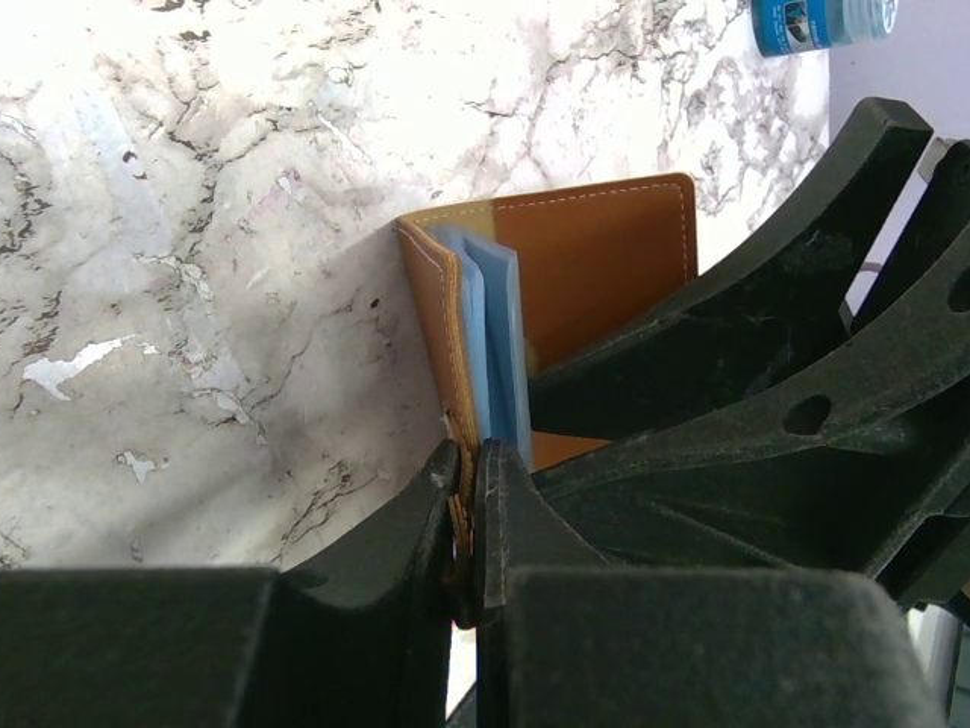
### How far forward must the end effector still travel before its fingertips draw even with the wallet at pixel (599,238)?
2.7 in

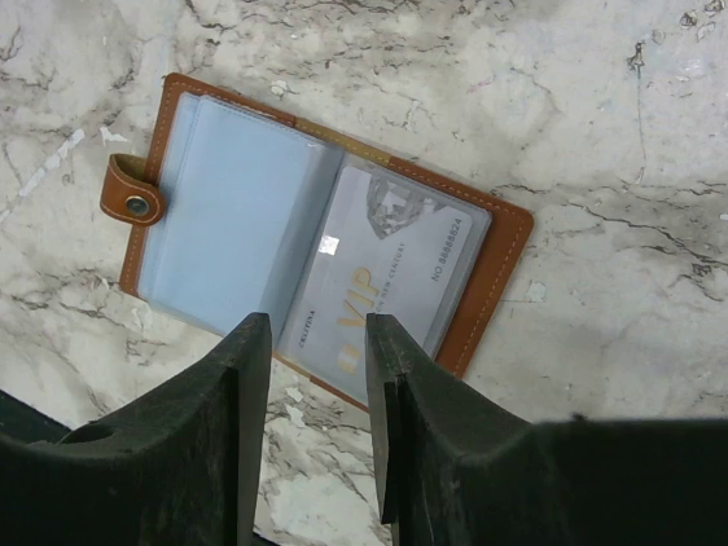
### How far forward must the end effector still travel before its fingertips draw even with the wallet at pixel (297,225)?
2.9 in

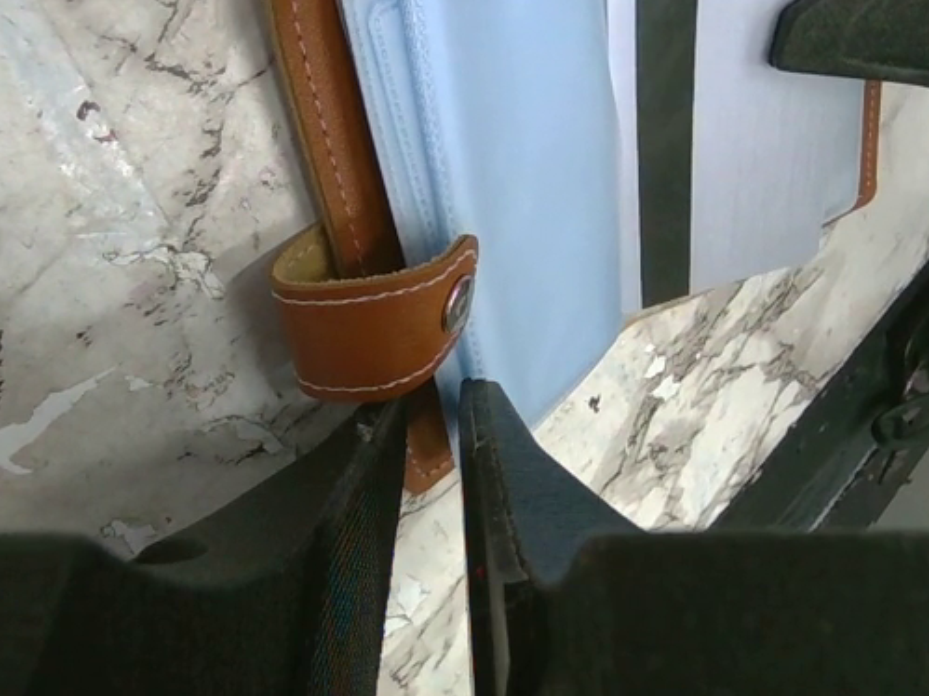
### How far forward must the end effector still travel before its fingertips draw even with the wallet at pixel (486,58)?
1.2 in

